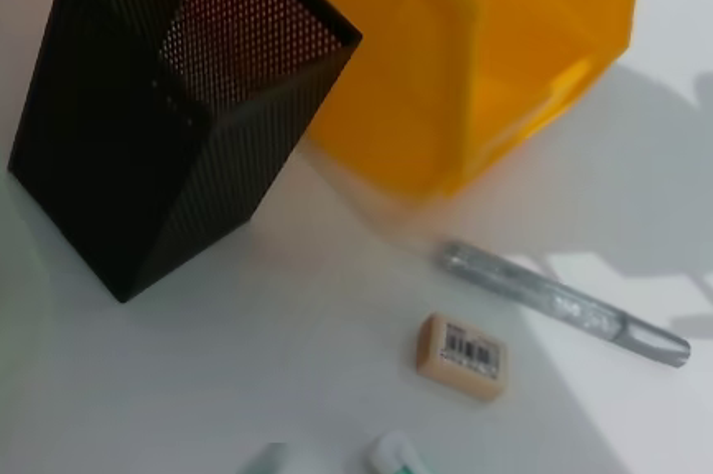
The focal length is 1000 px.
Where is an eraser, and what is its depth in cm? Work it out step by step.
Location: (465, 353)
Endpoints: (417, 339), (506, 376)
Size in the image = √((506 − 417)² + (376 − 339)²) = 96 px
True size ≈ 3.5 cm
Distance = focal length × true size / size in the image = 1000 × 3.5 / 96 = 36.5 cm
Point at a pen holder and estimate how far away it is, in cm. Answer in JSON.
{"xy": [178, 92], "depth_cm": 29.1}
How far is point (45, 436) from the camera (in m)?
0.324
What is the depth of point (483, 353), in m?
0.388
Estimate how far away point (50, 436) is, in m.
0.324
